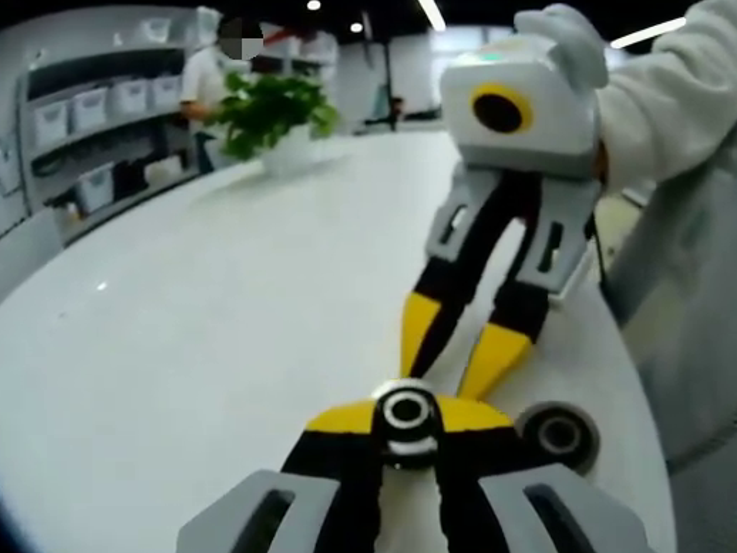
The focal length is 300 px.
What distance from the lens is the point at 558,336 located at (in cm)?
16.8

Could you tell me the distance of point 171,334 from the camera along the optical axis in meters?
0.214

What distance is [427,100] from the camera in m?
4.429

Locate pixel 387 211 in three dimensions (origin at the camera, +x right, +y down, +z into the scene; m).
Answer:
(0.026, -0.090, 0.408)

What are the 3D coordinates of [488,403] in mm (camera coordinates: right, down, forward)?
(61, 67, 139)

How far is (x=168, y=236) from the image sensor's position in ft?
1.446

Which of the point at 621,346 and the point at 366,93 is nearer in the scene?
the point at 621,346

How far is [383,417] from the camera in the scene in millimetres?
120

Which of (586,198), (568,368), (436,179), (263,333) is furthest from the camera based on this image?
(436,179)

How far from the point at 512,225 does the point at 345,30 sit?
18.214 feet

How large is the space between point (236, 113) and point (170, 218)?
0.296 meters

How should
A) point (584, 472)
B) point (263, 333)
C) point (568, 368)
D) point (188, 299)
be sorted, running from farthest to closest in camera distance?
point (188, 299), point (263, 333), point (568, 368), point (584, 472)

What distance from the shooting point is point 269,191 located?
2.000ft

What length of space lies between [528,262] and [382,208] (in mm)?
315

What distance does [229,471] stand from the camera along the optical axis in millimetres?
116

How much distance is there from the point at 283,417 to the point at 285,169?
71.4cm

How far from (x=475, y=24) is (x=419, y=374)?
568.0cm

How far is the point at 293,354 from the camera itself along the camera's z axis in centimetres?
18.9

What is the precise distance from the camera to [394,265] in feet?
0.900

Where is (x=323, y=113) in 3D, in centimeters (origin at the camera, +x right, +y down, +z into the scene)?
(-12.0, -40.3, 66.9)

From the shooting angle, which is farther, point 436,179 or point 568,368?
point 436,179

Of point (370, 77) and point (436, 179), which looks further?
point (370, 77)

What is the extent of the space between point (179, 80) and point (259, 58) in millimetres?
1364
